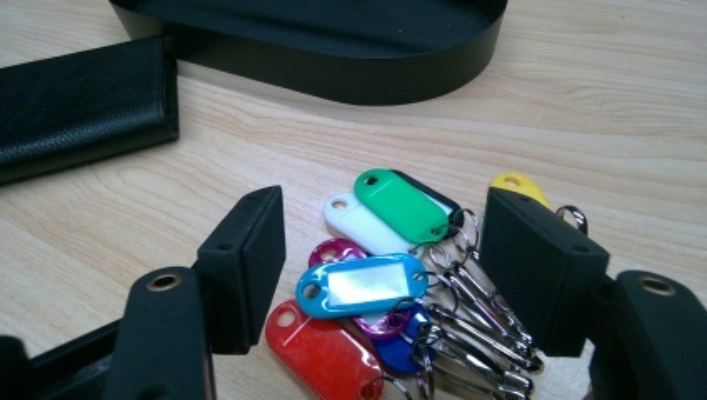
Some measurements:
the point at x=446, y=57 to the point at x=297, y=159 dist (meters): 0.093
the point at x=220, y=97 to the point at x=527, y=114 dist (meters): 0.177
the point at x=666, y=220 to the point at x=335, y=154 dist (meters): 0.147
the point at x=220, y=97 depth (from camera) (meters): 0.220
